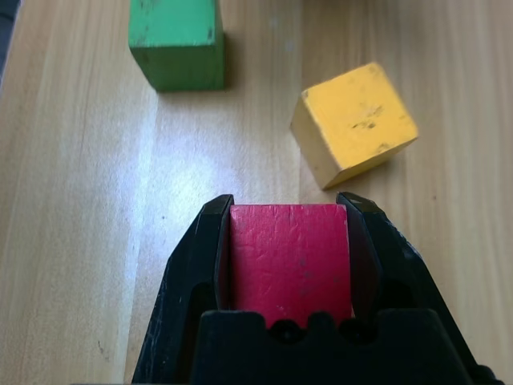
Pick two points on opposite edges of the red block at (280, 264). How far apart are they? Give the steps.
Real size ≈ 3.8 cm
Edges: (231, 265), (350, 264)
Size in the image = sqrt((350 - 231)^2 + (265 - 264)^2) = 119 px
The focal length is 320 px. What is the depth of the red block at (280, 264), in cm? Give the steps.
Distance from the camera = focal length * real size / size in the image = 320 * 3.8 / 119 = 10.2 cm
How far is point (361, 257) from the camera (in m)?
0.09
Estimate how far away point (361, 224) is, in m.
0.10
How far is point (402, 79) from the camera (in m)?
0.18
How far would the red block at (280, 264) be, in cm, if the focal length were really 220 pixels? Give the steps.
Distance from the camera = focal length * real size / size in the image = 220 * 3.8 / 119 = 7.0 cm
